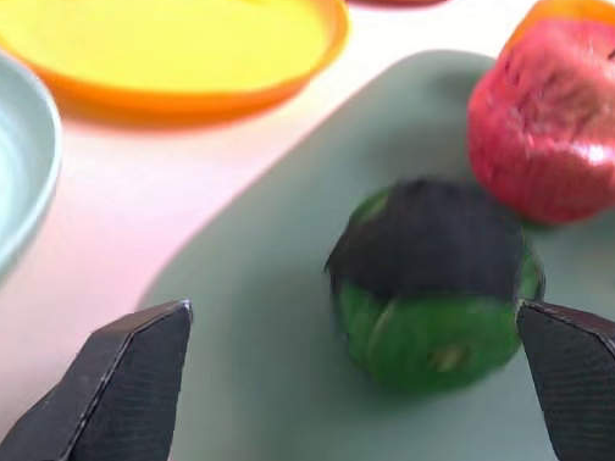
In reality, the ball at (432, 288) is 5.6 cm wide.
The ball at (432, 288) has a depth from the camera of 12.0 cm.
